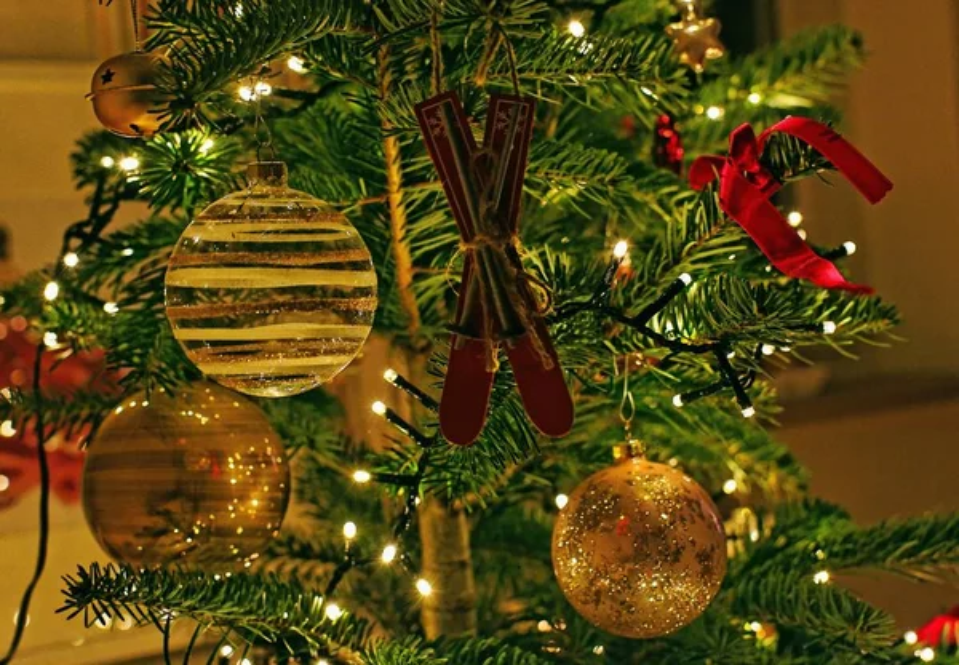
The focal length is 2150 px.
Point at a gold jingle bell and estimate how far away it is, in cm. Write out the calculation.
Location: (128, 95)
Endpoints: (125, 53), (131, 136)
Size in the image = √((131 - 125)² + (136 - 53)²) = 83 px
Actual size ≈ 3.5 cm
Distance from the camera = focal length · actual size / size in the image = 2150 · 3.5 / 83 = 90.7 cm
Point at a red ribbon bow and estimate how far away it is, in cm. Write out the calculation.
Location: (764, 184)
Endpoints: (705, 155), (871, 290)
Size in the image = √((871 - 705)² + (290 - 155)²) = 214 px
Actual size ≈ 8.4 cm
Distance from the camera = focal length · actual size / size in the image = 2150 · 8.4 / 214 = 84.4 cm
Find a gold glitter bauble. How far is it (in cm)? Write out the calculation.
Location: (270, 288)
Endpoints: (258, 162), (282, 395)
Size in the image = √((282 - 258)² + (395 - 162)²) = 234 px
Actual size ≈ 9.1 cm
Distance from the camera = focal length · actual size / size in the image = 2150 · 9.1 / 234 = 83.6 cm
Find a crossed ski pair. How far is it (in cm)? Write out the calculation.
Location: (493, 269)
Endpoints: (454, 93), (544, 432)
Size in the image = √((544 - 454)² + (432 - 93)²) = 351 px
Actual size ≈ 13.0 cm
Distance from the camera = focal length · actual size / size in the image = 2150 · 13.0 / 351 = 79.6 cm
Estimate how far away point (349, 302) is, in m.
0.838
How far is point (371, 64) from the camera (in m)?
0.900
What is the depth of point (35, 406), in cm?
104.9
